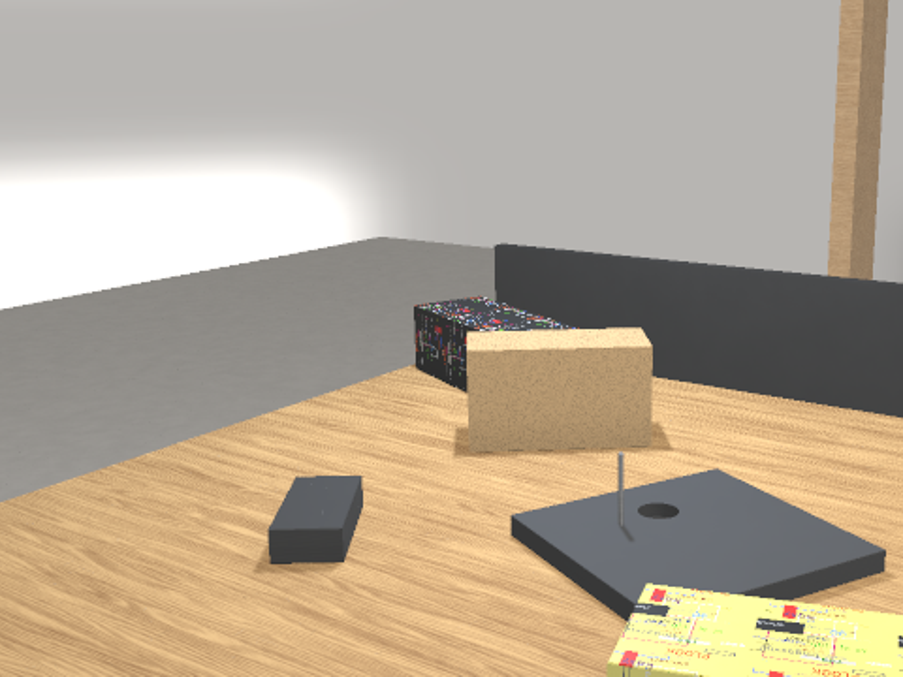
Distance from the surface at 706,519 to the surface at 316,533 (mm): 307
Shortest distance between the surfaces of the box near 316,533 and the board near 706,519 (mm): 129
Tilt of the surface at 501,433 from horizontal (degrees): 90
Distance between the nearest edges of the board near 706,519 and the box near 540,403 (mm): 121
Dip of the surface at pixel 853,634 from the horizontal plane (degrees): 0
